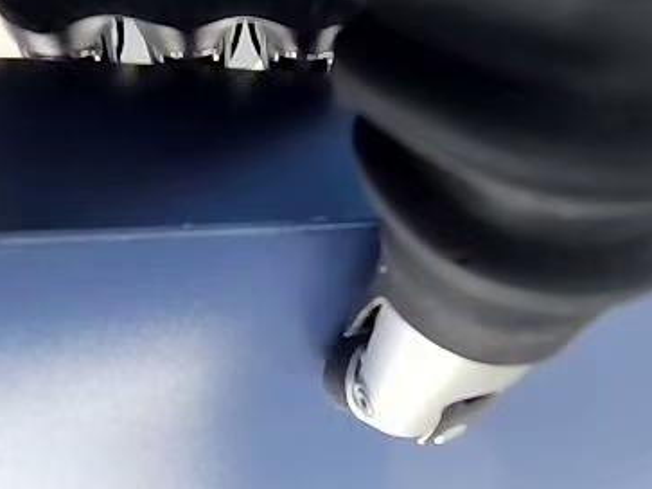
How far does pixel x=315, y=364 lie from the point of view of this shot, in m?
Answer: 0.096 m
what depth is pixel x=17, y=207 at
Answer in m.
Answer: 0.068 m
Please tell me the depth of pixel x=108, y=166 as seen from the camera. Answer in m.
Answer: 0.075 m
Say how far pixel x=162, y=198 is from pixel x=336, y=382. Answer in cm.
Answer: 4.7 cm
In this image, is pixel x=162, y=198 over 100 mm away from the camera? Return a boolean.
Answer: False
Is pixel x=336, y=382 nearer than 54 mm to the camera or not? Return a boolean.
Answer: False
